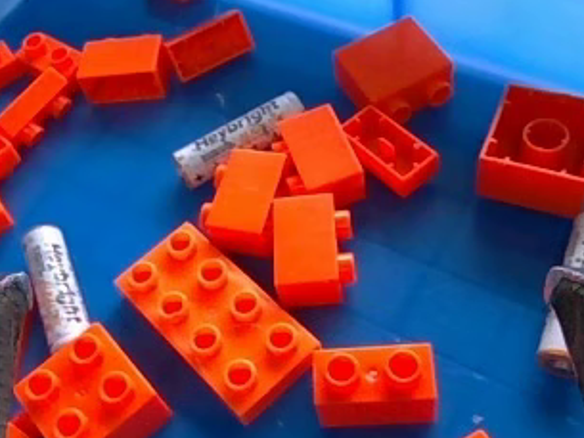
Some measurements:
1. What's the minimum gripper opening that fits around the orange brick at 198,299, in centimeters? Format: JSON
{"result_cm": 2.8}
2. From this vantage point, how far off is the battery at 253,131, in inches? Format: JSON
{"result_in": 9.5}
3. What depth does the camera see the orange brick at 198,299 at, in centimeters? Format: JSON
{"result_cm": 21.1}
